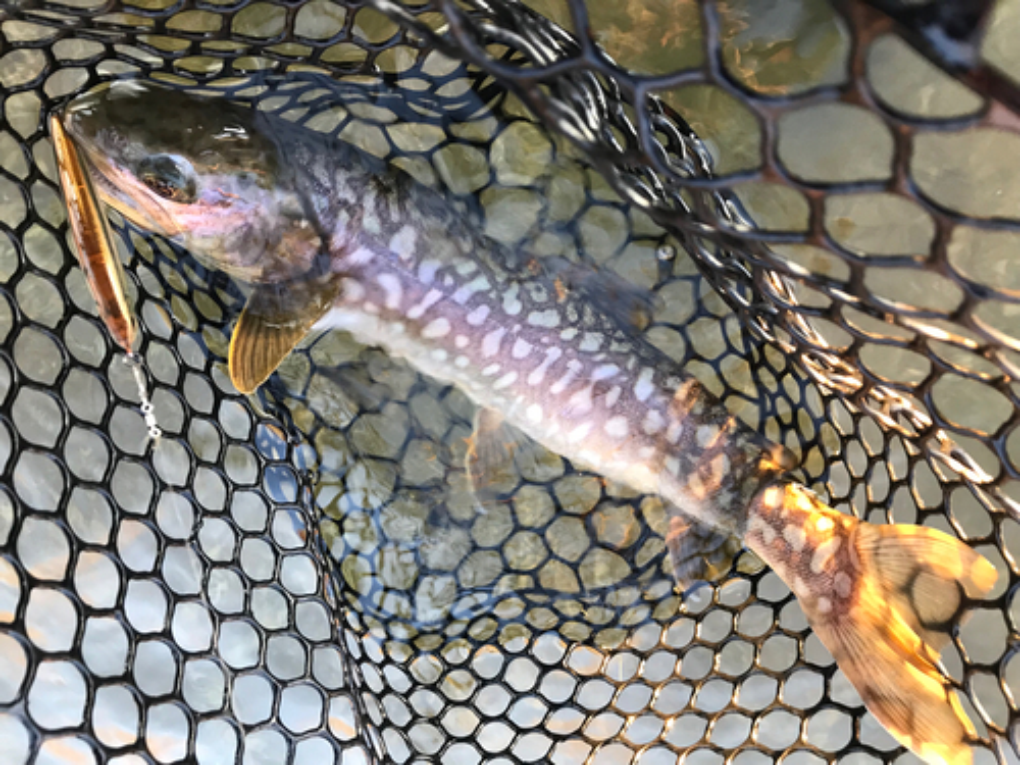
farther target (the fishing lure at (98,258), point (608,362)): point (608,362)
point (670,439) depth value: 29.8 cm
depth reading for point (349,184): 27.7 cm
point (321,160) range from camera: 27.4 cm
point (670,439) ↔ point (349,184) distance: 11.7 cm
